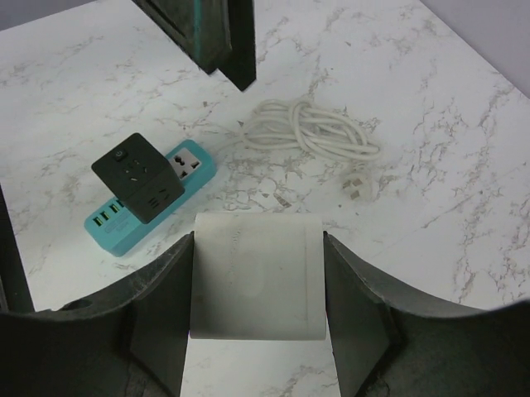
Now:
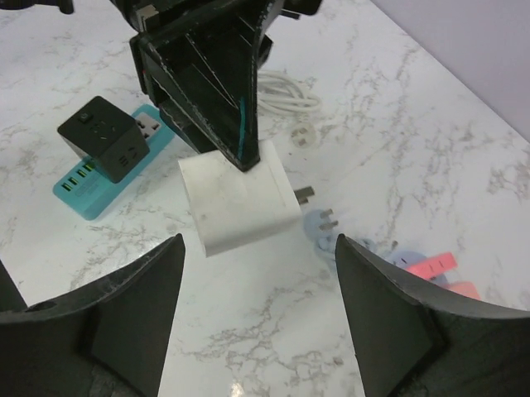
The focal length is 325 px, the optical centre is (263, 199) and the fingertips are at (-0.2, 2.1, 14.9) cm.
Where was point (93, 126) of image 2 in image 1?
[126, 166]
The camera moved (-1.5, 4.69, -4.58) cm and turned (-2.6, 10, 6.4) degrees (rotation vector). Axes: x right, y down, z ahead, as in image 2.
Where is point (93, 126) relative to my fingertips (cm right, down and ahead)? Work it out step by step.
In image 1: (126, 166)
Lens distortion: small
Corrected for the turn = (126, 166) rotated by (2.6, -10, -6.4) degrees = (48, 168)
Disparity in x = 48 - 93 = -45 px
Pixels from centre = 48 - 263 = -215 px
Depth = (focal length · move right - pixels from centre · move ahead) / disparity = (325 · (-1.5) - (-215) · (-4.58)) / (-45) = (-487.5 - 984.7) / (-45) = -1472.2 / (-45) = 32.7 cm
Right of the camera ≈ -17.3 cm
Down from the camera ≈ -7.4 cm
Offset = (right, down, depth) - fingertips = (-17.3, -7.4, 32.7) - (-0.2, 2.1, 14.9) = (-17.1, -9.5, 17.8) cm
Between the fingers? no
